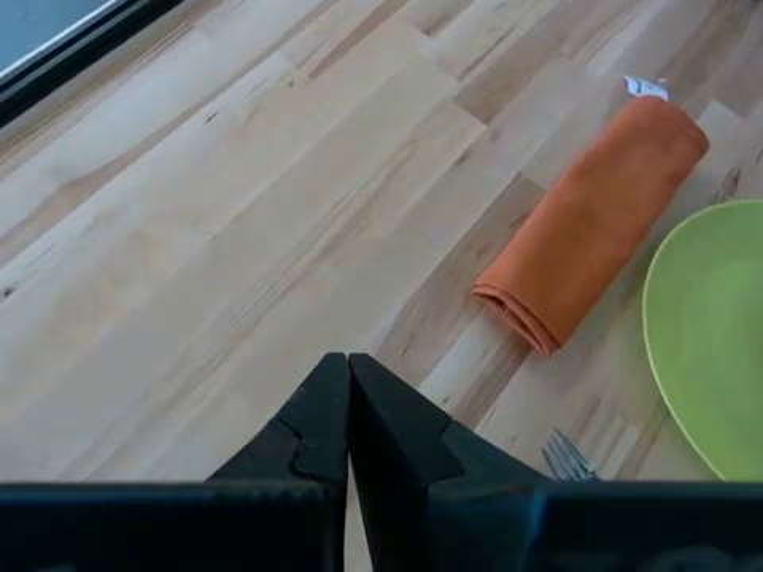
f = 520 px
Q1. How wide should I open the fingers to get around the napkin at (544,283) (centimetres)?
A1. 7.7 cm

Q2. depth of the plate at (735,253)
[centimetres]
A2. 40.3 cm

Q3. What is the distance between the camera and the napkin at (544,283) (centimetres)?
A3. 35.6 cm

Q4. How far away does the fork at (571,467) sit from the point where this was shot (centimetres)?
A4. 33.9 cm

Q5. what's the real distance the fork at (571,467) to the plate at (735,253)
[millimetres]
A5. 229 mm

